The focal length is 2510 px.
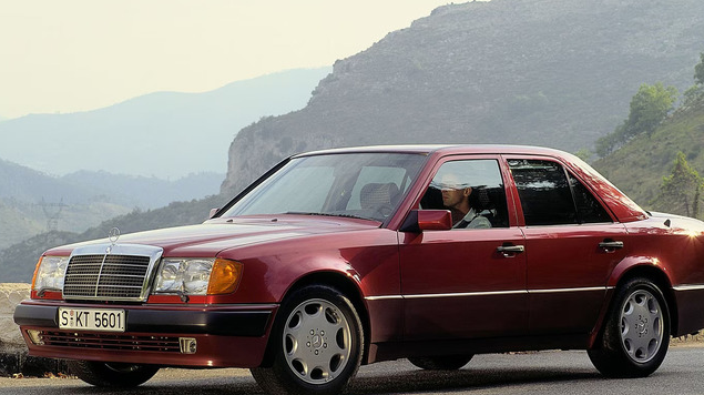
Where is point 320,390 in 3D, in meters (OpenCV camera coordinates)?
(-0.19, 1.16, 15.07)

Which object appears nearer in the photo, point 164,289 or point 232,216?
point 164,289

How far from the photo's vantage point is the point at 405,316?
1612cm

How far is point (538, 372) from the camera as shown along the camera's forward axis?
67.1ft

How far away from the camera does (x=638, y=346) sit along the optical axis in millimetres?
19013

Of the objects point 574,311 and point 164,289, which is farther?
point 574,311

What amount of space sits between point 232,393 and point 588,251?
3.15 meters

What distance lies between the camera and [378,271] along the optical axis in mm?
15824

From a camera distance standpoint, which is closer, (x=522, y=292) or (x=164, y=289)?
(x=164, y=289)

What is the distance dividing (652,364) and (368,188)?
3330 millimetres

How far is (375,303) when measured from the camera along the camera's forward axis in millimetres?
15753

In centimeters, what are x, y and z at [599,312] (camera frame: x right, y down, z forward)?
(182, 85, 1847)

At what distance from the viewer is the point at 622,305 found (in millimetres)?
18691

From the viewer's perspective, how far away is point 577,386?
17.8m

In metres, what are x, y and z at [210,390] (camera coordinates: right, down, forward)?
(-0.98, 1.33, 17.36)

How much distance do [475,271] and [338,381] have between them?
6.62 feet

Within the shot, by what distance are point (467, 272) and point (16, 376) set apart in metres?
4.63

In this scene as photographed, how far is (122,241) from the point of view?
15.6 m

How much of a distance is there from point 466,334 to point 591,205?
2547mm

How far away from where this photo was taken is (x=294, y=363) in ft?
49.6

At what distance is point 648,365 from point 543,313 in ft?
5.37
